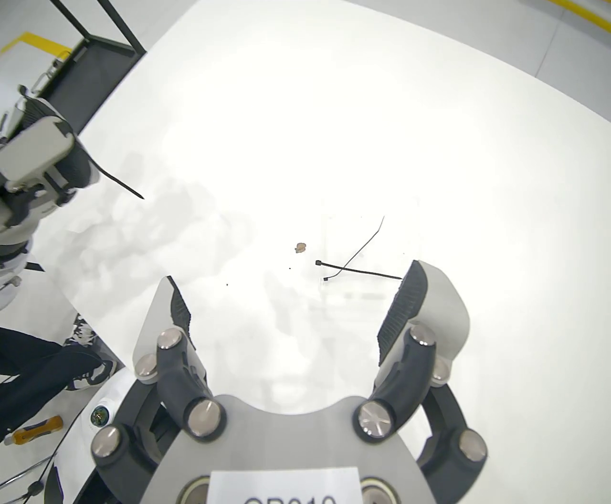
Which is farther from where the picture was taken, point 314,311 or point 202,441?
point 314,311

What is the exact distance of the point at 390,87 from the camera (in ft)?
0.956

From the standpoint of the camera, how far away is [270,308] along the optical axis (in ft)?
0.865

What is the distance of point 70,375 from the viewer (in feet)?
2.033

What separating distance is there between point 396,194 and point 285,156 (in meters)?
0.147

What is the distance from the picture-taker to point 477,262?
23.9cm

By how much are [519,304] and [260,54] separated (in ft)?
1.516

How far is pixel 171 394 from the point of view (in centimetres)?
6.7

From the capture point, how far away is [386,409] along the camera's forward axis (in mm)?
61

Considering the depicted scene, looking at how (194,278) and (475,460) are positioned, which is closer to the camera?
(475,460)

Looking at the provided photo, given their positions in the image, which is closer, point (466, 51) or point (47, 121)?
point (47, 121)

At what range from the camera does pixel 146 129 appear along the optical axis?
335mm

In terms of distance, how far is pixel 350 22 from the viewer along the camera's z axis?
1.037 ft

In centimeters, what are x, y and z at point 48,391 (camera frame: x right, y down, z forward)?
(-63.7, 35.5, 55.4)

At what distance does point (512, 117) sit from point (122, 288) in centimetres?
54.1

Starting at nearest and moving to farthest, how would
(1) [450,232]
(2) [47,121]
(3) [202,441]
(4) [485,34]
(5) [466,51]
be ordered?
(3) [202,441] < (2) [47,121] < (1) [450,232] < (5) [466,51] < (4) [485,34]

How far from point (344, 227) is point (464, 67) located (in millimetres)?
280

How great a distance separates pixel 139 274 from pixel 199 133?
0.682ft

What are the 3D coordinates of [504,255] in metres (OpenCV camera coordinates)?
(0.225, 0.003, 0.236)

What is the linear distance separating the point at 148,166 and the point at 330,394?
37.3 cm

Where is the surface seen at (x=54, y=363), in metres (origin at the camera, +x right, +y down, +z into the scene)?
(-0.658, 0.300, 0.596)

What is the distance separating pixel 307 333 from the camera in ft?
0.826

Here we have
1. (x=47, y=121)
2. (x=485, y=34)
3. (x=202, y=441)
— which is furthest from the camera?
(x=485, y=34)
